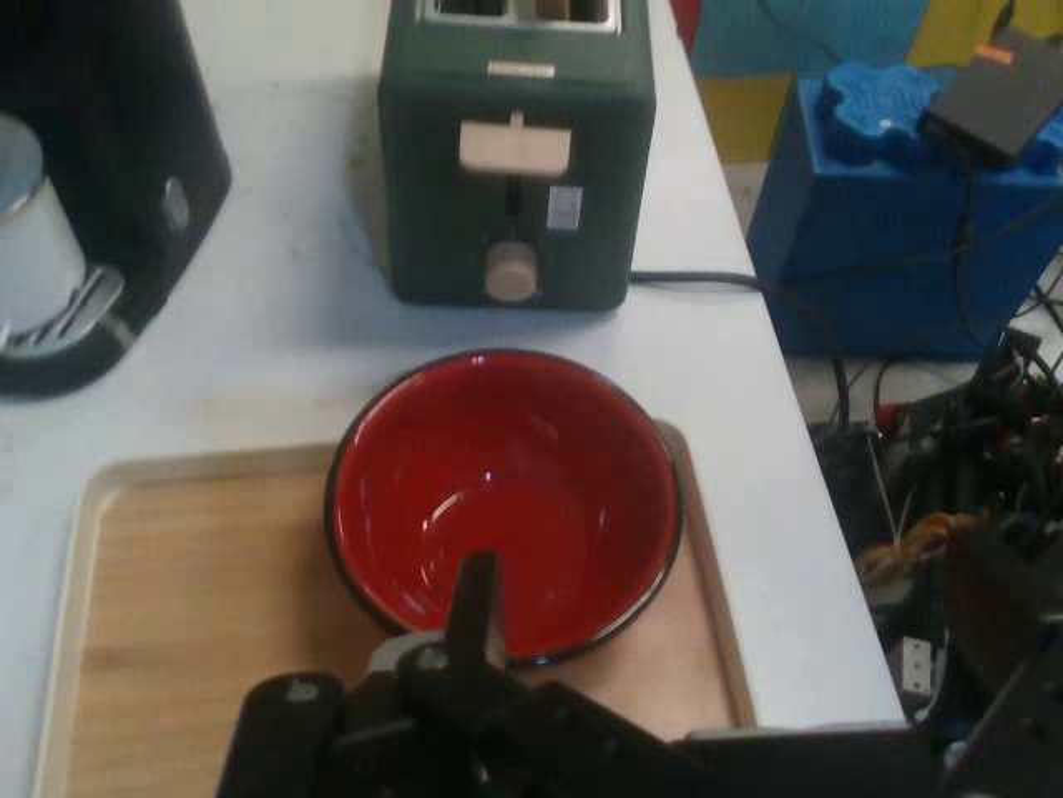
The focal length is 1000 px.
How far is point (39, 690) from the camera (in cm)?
43.5
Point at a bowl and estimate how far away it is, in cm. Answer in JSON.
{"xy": [515, 456], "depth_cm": 49.0}
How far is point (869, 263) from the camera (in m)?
1.136
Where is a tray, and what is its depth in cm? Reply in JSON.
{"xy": [205, 589], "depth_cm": 46.5}
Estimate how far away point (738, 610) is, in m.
0.478
